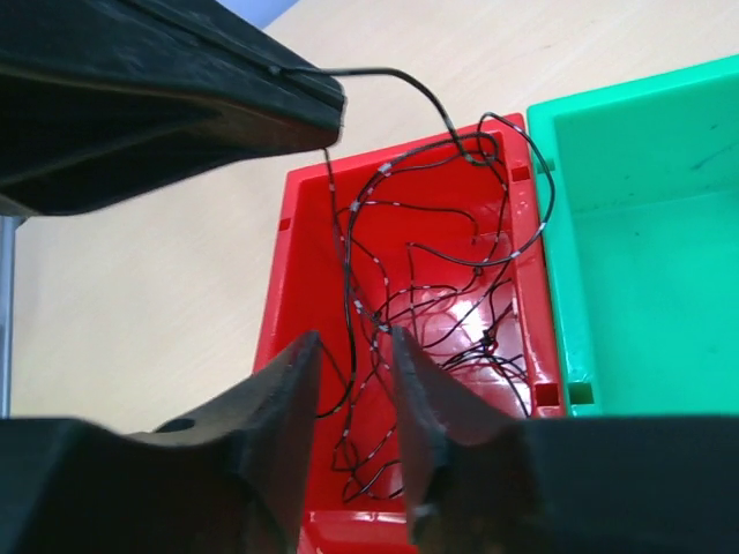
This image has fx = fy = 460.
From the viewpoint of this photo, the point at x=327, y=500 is 21.3 centimetres away.
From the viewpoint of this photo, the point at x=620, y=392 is 19.9 centimetres away.
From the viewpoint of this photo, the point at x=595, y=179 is 21.5 centimetres away.
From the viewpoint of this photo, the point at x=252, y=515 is 6.7 centimetres away.
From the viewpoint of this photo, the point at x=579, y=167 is 20.8 centimetres away.
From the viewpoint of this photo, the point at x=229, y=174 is 39.6 centimetres away.
